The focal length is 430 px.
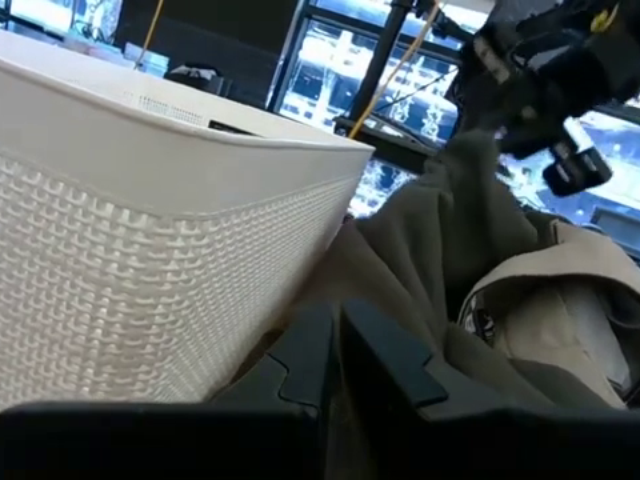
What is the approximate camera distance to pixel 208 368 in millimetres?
194

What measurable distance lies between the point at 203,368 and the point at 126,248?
90mm

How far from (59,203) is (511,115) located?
40.7 cm

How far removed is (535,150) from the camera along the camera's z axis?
425 mm

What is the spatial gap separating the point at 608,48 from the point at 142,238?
42.2 centimetres

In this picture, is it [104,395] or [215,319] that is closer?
[104,395]

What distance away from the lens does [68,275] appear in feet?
0.386

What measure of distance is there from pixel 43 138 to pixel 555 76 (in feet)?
1.404

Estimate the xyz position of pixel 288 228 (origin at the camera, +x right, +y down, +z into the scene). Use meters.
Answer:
(-0.016, -0.005, 0.206)

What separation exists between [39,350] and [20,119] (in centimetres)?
7.0

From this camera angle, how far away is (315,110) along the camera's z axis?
12.662ft

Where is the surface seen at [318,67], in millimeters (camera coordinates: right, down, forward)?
(-28, -1520, 3822)

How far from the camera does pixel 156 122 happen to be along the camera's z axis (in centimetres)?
10.1

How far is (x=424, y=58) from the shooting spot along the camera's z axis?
126.84 inches

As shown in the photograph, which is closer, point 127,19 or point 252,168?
point 252,168

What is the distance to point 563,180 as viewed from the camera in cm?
44.3

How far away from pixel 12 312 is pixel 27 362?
0.017 m

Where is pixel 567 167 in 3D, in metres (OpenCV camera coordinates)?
(0.234, -0.069, 0.430)

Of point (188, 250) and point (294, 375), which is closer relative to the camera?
point (294, 375)

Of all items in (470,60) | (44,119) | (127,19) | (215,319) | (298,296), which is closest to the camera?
(44,119)

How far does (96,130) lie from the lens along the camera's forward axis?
0.336 feet

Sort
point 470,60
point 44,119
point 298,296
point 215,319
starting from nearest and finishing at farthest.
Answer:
1. point 44,119
2. point 215,319
3. point 298,296
4. point 470,60

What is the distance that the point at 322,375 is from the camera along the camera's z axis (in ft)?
0.218
